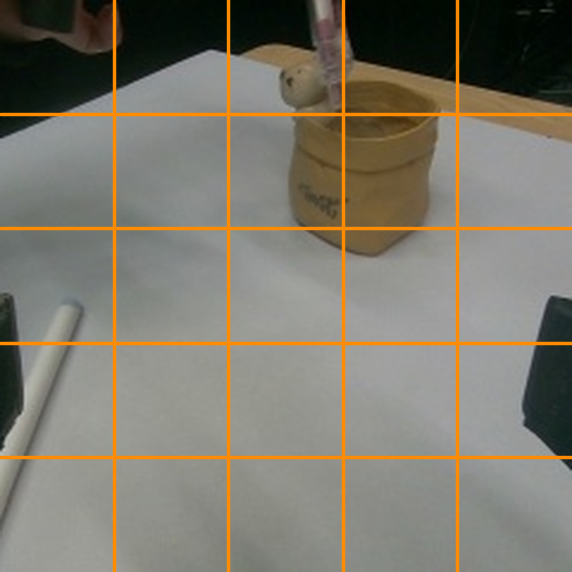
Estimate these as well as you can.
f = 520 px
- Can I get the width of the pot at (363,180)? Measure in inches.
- 2.9 in
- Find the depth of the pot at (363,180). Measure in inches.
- 10.8 in
